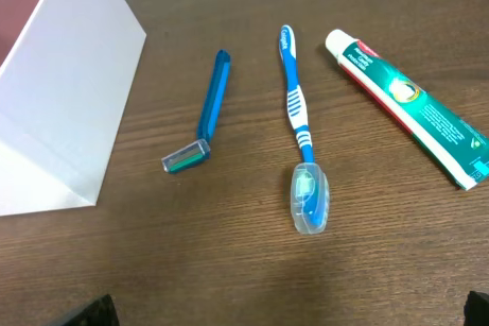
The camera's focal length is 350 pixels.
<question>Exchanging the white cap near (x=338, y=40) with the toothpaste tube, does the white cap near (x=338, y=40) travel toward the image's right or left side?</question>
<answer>Right</answer>
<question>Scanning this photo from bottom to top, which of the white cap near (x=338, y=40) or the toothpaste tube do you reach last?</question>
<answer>The white cap</answer>
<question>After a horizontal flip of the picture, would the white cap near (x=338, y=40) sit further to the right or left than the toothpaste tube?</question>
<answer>Right</answer>
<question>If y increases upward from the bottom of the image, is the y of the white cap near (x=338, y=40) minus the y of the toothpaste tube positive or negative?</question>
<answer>Positive</answer>
